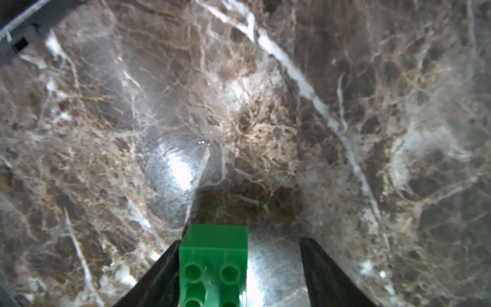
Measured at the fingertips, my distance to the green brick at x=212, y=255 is 25mm.
